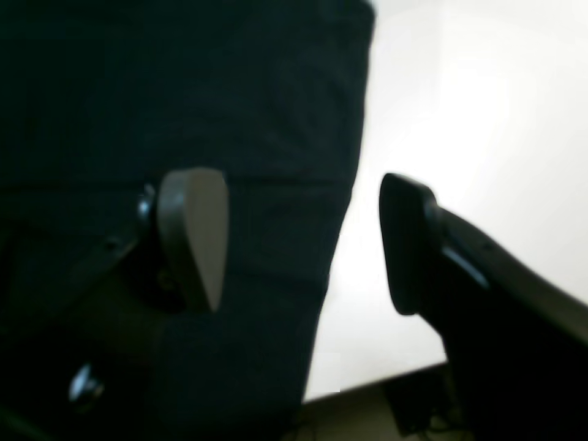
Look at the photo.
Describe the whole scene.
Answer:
Two dark gripper fingers with rounded pads reach in from the left and right over a white surface. A large dark cloth with straight creases covers much of the left side and middle of the view. A small patch of tan or brownish surface shows near the bottom.
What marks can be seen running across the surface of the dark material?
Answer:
Several straight crease-like lines run across it.
The spot at (4, 158) and the spot at (94, 95): which one is nearer to the camera? Format: JSON
Answer:
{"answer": "spot at (4, 158)"}
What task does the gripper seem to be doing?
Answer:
Probably handling or folding a dark cloth.
Next: depth of the spot at (473, 59) minus depth of the spot at (68, 149). [millimeters] Format: JSON
Answer:
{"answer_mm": 144}
How far apart, point to point, are the spot at (354, 219) and the cloth at (123, 91)? [millimeters] Format: JSON
Answer:
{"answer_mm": 182}
